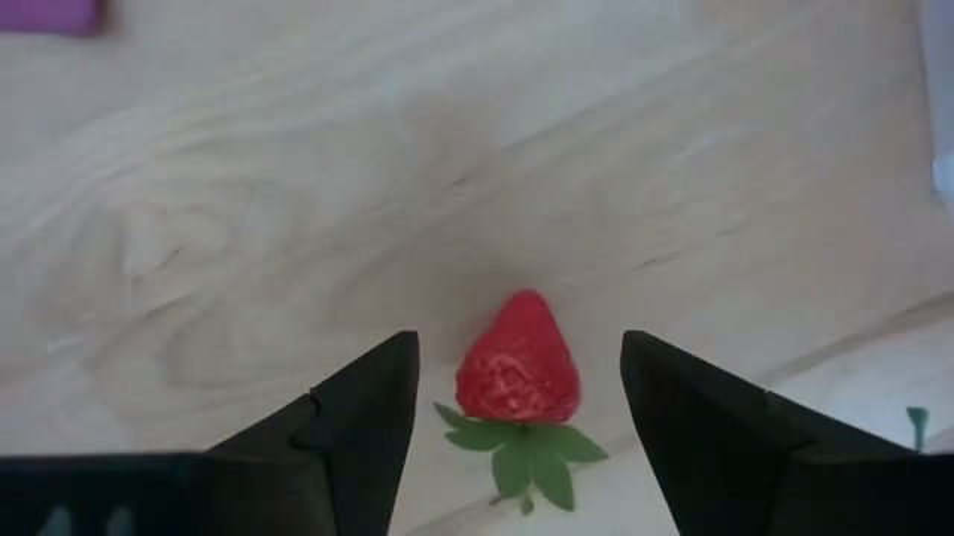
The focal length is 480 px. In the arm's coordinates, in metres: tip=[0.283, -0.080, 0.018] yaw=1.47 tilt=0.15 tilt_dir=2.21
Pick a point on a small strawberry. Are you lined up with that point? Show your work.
Small strawberry: pixel (519, 365)
Going straight down, the gripper lands at: (525, 356)
Gap right in the image: about -0.002 m
Gap up in the image: about -0.001 m
Image right, in the arm's axes = (cos(yaw), sin(yaw)) = (cos(1.47), sin(1.47)) = (0.101, 0.995)
Image up, in the arm's axes = (-sin(yaw), cos(yaw)) = (-0.995, 0.101)
Move = gap right * image right + gap up * image up = -0.002 * (0.101, 0.995) + (-0.001) * (-0.995, 0.101) = (0.001, -0.002) m
Goal = tip + move = (0.283, -0.080) + (0.001, -0.002) = (0.284, -0.082) m
Distance to move = sqrt(0.001^2 + (-0.002)^2) = 0.002 m
Lined up (within 0.02 m)? 0.002 < 0.02, so yes
